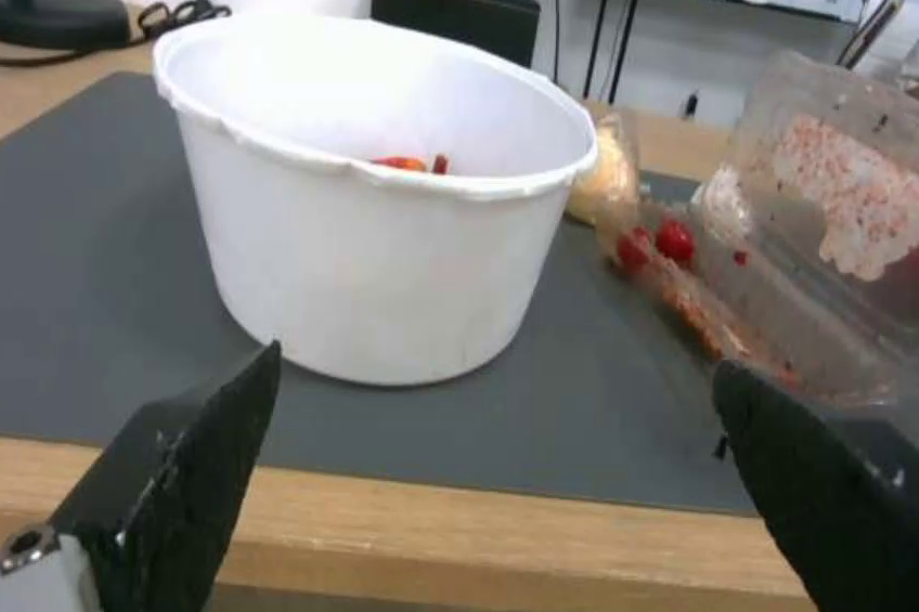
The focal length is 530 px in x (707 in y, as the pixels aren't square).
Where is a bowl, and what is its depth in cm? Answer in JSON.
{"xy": [370, 216], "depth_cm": 21.1}
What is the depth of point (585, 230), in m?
0.442
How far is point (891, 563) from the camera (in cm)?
7.4
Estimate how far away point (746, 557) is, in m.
0.234
